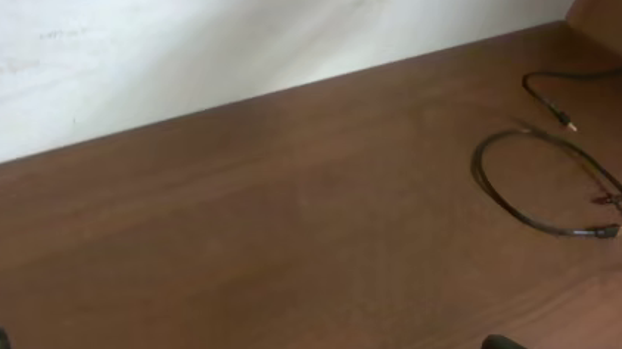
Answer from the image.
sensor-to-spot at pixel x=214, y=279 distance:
46.1 cm
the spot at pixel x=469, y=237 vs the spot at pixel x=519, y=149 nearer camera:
the spot at pixel x=469, y=237
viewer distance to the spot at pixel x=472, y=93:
76.2 cm
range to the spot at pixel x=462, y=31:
83.8 cm
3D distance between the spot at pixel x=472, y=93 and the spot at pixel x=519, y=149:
12.5 cm
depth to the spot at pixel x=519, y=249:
55.5 cm
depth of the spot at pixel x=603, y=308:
51.7 cm
